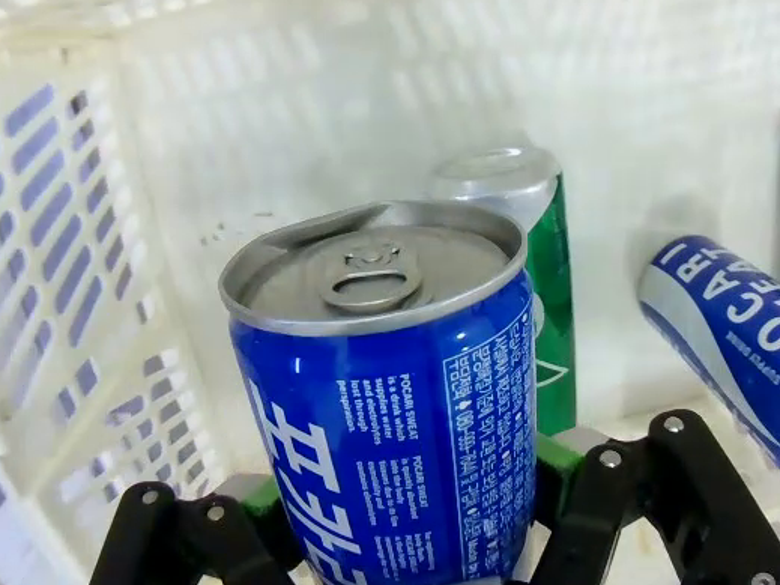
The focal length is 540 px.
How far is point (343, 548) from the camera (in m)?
0.091
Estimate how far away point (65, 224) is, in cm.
16.5
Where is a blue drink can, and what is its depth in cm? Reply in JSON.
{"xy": [396, 406], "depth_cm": 8.1}
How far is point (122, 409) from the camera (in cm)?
18.3
